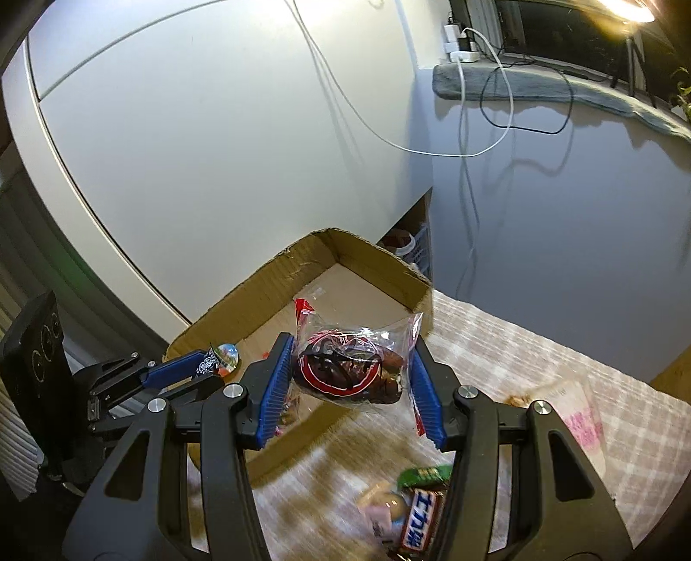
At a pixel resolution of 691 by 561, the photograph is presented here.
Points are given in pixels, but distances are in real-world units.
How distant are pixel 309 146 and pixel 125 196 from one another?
259 mm

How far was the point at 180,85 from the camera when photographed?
19.4cm

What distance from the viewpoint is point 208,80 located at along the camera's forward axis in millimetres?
214

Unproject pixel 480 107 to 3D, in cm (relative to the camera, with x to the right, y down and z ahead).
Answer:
(27.3, -33.8, 41.7)

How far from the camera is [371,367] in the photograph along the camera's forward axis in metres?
0.098

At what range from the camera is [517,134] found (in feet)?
1.328

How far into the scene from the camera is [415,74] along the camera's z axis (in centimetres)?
45.1

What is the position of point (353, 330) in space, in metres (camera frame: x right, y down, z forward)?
(0.002, 0.025, 0.113)

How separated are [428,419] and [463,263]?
0.770m

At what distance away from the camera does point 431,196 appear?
0.691 metres

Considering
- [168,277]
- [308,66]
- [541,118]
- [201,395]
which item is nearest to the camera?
[201,395]

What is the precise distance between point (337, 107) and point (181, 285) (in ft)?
1.128

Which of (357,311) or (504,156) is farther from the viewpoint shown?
(504,156)

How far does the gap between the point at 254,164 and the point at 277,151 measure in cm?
3.9

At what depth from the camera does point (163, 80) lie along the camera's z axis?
6.89 inches

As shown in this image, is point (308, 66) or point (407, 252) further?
point (407, 252)

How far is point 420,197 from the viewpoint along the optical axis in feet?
2.092
